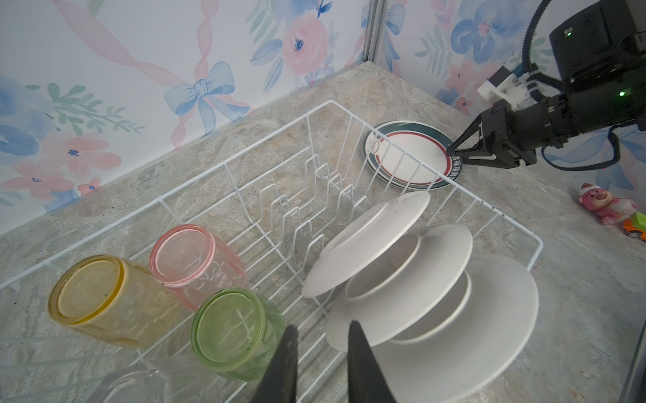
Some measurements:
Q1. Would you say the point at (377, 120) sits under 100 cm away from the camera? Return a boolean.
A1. true

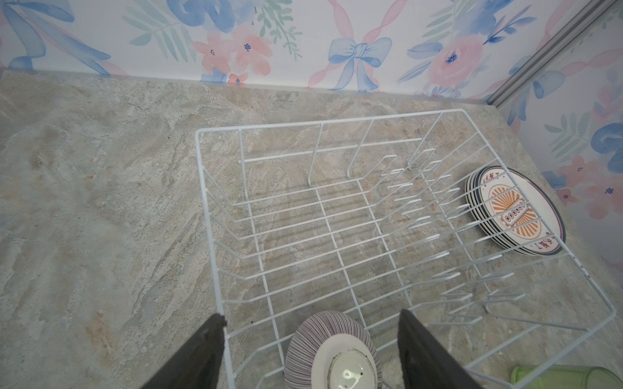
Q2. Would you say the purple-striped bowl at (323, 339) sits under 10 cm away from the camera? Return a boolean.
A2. false

